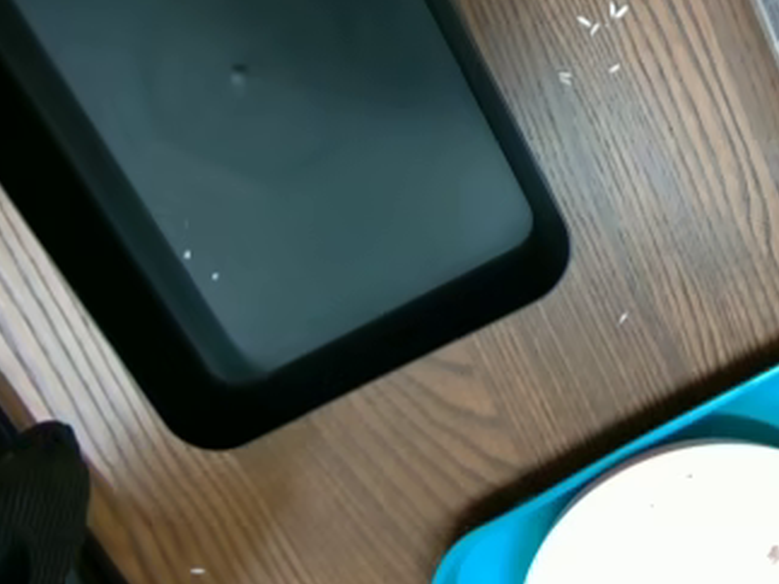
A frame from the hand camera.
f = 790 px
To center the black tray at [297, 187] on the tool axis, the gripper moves 7.3 cm to the left and 7.7 cm down.
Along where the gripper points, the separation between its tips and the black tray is 23.6 cm.
